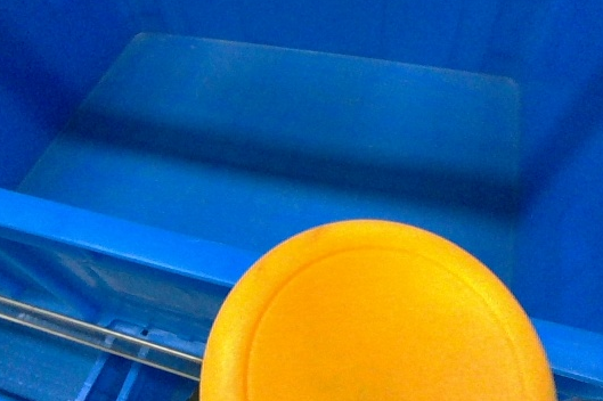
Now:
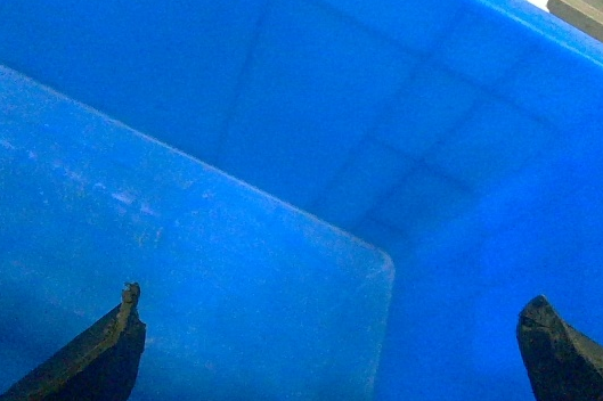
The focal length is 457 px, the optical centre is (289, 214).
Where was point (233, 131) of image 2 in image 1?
[387, 26]
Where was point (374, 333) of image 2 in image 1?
[511, 122]
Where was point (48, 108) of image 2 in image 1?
[280, 56]
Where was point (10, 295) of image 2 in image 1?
[294, 140]
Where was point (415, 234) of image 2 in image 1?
[521, 50]
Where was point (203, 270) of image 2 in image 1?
[390, 110]
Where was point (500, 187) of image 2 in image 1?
out of view
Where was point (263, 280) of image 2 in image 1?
[428, 108]
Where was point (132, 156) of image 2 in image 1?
[332, 66]
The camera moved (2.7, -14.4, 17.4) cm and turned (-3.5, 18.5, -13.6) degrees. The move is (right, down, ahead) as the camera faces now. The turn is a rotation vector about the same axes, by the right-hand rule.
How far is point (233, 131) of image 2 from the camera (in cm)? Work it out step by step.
Match in image 1: (387, 26)
Lens distortion: small
With the camera's turn undone = (387, 26) rotated by (3.5, -18.5, 13.6) degrees = (284, 10)
Shift in y = 10 - 131 = -121 px
Pixels from centre = 10 - 214 = -204 px
Depth = (focal length * move down - pixels from centre * move ahead) / shift = (457 * (-14.4) - (-204) * 17.4) / (-121) = (-6580.8 - (-3549.6)) / (-121) = -3031.2 / (-121) = 25.1 cm
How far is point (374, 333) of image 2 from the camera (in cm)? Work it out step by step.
Match in image 1: (511, 122)
Lens distortion: small
With the camera's turn undone = (511, 122) rotated by (3.5, -18.5, 13.6) degrees = (368, 137)
Shift in y = 137 - 333 = -196 px
Pixels from centre = 137 - 214 = -77 px
Depth = (focal length * move down - pixels from centre * move ahead) / shift = (457 * (-14.4) - (-77) * 17.4) / (-196) = (-6580.8 - (-1339.8)) / (-196) = -5241 / (-196) = 26.7 cm
